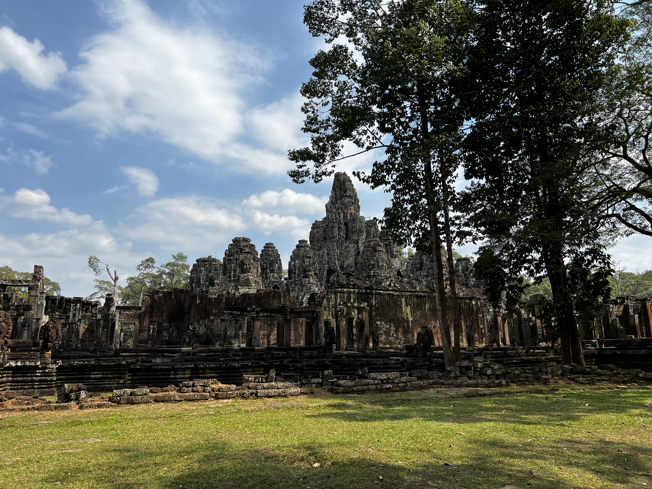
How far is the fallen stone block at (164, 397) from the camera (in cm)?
782.0
